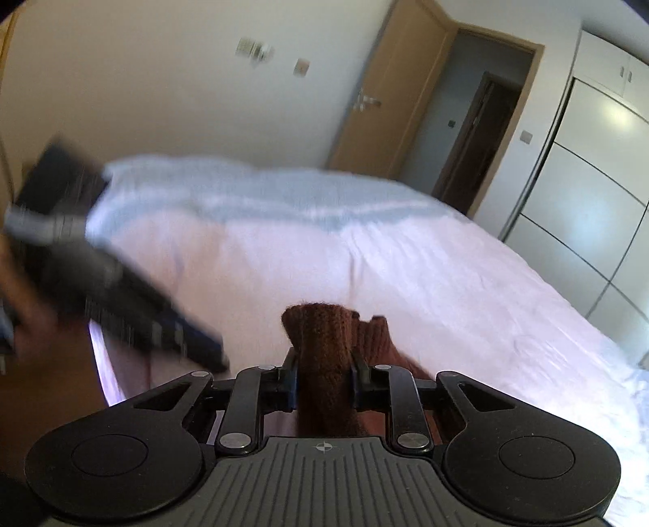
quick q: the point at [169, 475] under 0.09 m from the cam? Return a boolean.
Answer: True
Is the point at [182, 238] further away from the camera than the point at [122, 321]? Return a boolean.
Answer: True
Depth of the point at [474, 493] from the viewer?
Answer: Depth: 0.040 m.
